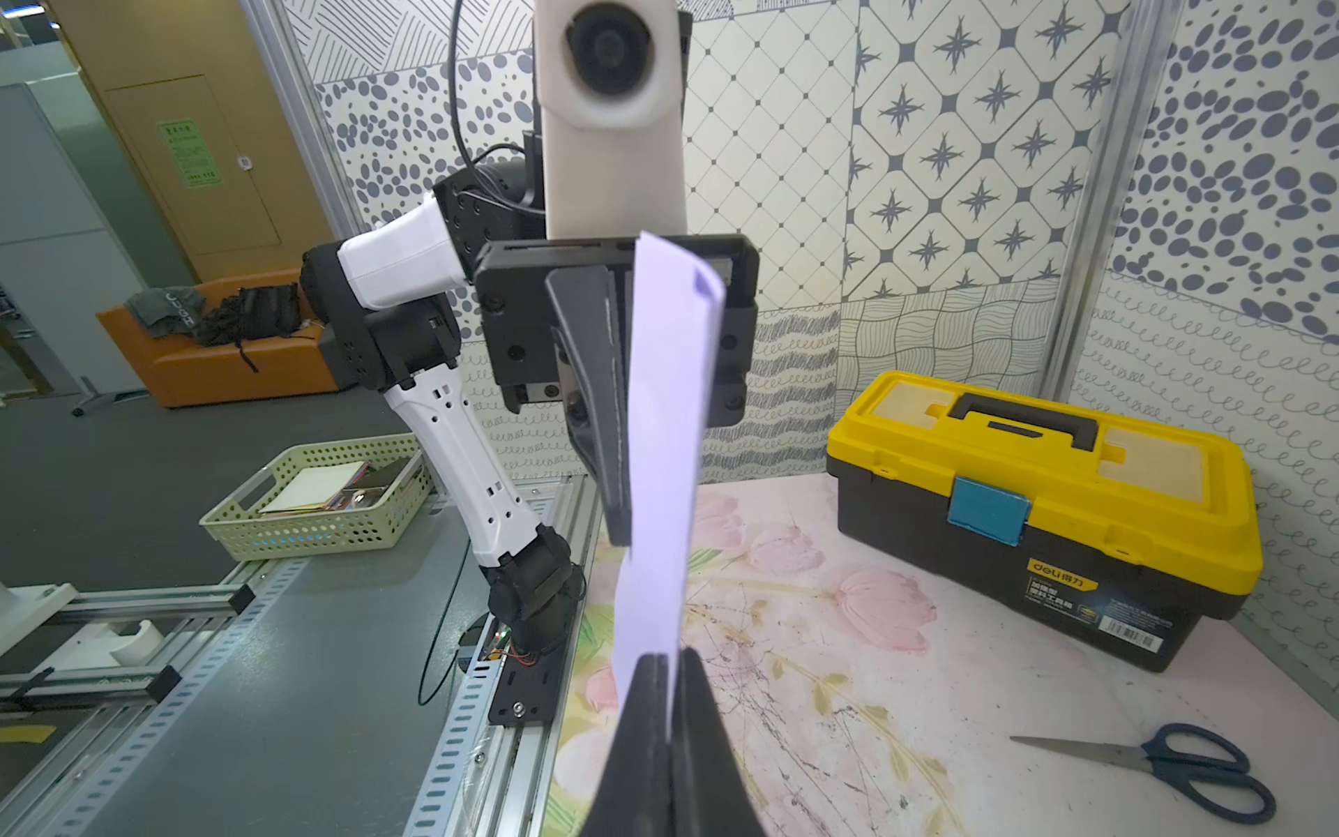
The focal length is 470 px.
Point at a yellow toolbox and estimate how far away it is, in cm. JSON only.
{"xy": [1090, 515], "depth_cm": 42.9}
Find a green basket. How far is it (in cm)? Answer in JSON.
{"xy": [258, 538], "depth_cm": 73.7}
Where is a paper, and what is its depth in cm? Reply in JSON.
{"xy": [653, 591], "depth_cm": 9.2}
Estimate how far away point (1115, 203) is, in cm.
61.4
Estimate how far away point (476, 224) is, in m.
0.263
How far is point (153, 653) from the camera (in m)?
0.625
